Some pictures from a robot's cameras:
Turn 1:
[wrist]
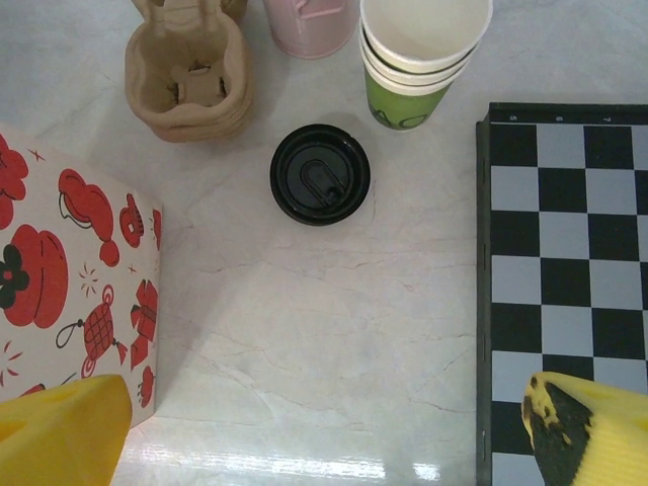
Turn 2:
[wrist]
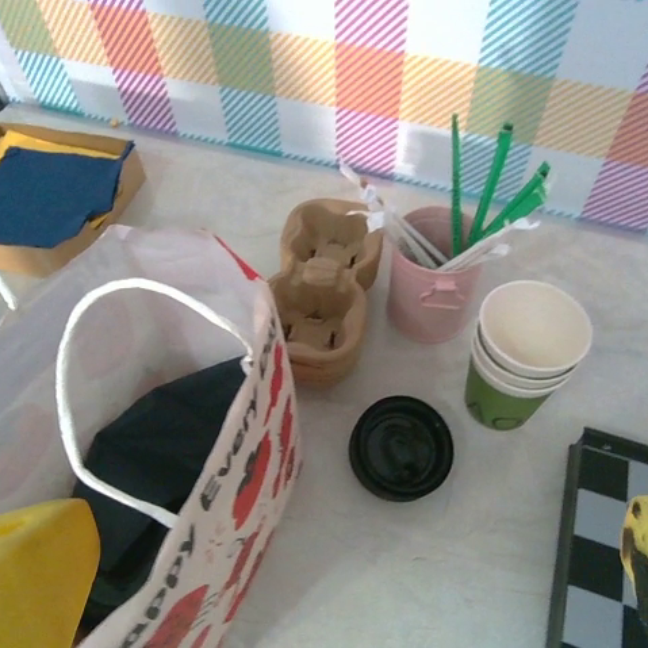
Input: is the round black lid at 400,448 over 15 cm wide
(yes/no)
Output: no
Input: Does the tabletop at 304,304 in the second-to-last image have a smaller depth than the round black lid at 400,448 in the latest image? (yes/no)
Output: yes
